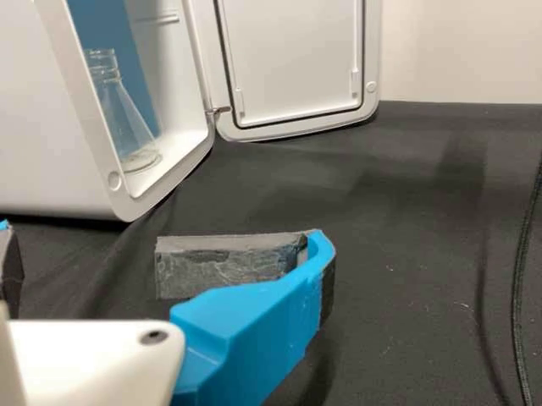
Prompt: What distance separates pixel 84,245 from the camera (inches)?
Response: roughly 15.1 inches

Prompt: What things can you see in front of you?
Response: White box with open door, clear flask, black cable, black cloth

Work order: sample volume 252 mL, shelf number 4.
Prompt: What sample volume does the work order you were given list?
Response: 252 mL

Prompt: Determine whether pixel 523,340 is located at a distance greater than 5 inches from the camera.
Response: yes

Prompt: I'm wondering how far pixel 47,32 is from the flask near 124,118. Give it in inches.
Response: roughly 6.3 inches

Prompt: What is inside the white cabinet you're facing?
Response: A clear glass flask

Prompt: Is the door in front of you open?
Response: Yes, it's open

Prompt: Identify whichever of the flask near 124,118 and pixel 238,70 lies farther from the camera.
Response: pixel 238,70

